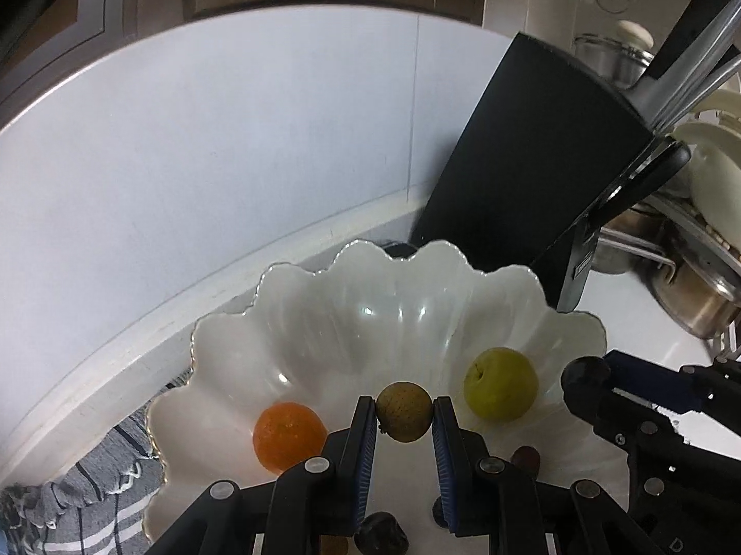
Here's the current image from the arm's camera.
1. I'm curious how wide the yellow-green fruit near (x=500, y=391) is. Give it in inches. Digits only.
1.9
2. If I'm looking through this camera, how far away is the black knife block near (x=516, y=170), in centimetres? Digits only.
18.7
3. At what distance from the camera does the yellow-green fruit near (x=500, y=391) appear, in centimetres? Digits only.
17.8
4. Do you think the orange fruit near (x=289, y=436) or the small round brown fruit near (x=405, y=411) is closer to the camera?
small round brown fruit
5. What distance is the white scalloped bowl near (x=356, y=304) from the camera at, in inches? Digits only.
8.9
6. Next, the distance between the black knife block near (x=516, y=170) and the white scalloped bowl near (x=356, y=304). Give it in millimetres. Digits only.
147
